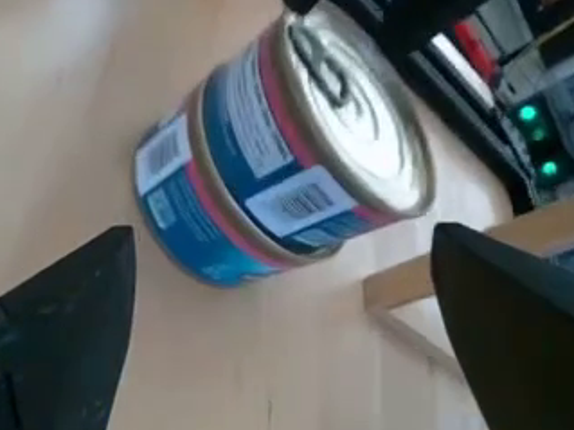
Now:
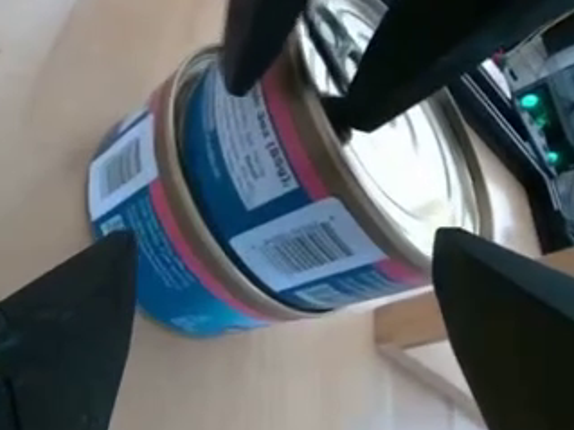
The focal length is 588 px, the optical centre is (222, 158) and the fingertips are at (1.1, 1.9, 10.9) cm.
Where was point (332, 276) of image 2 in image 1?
[320, 221]
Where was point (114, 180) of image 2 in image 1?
[156, 165]
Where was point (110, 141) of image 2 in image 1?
[151, 137]
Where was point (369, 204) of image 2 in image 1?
[345, 168]
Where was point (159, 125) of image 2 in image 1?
[191, 120]
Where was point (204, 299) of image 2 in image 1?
[226, 249]
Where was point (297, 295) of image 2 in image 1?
[296, 242]
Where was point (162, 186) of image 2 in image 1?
[195, 163]
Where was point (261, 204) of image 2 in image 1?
[267, 173]
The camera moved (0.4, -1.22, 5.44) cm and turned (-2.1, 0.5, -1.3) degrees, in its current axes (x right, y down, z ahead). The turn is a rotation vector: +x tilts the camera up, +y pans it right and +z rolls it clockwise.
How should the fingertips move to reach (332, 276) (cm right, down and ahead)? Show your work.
Match in image 1: (320, 221)
Lens distortion: small
With the camera's turn undone = (320, 221) rotated by (2.1, -0.5, 1.3) degrees = (313, 201)
Parallax in y = 201 - 276 = -75 px
Pixels from centre = 201 - 158 = 43 px
Depth = (focal length * move down - pixels from centre * move ahead) / parallax = (588 * (-1.22) - 43 * 5.44) / (-75) = (-717.36 - 233.92) / (-75) = -951.28 / (-75) = 12.7 cm
Right of the camera = (x - centre x) * depth / focal length = (332 - 222) * 12.7 / 588 = 2.4 cm
Down from the camera = (y - centre y) * depth / focal length = (276 - 158) * 12.7 / 588 = 2.5 cm
From the fingertips = (right, down, depth) - fingertips = (2.4, 2.5, 12.7) - (1.1, 1.9, 10.9) = (1.3, 0.6, 1.8) cm
Would the fingertips close on that exact spot? maybe
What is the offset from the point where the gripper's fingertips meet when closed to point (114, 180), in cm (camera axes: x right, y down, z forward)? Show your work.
Match in image 1: (156, 165)
Lens distortion: small
With the camera's turn undone = (156, 165) rotated by (2.1, -0.5, 1.3) degrees = (151, 142)
Parallax in y = 142 - 180 = -38 px
Pixels from centre = 142 - 158 = -16 px
Depth = (focal length * move down - pixels from centre * move ahead) / parallax = (588 * (-1.22) - (-16) * 5.44) / (-38) = (-717.36 - (-87.04)) / (-38) = -630.32 / (-38) = 16.6 cm
Right of the camera = (x - centre x) * depth / focal length = (114 - 222) * 16.6 / 588 = -3.0 cm
Down from the camera = (y - centre y) * depth / focal length = (180 - 158) * 16.6 / 588 = 0.6 cm
From the fingertips = (right, down, depth) - fingertips = (-3.0, 0.6, 16.6) - (1.1, 1.9, 10.9) = (-4.1, -1.3, 5.7) cm
Would the fingertips close on that exact spot? no
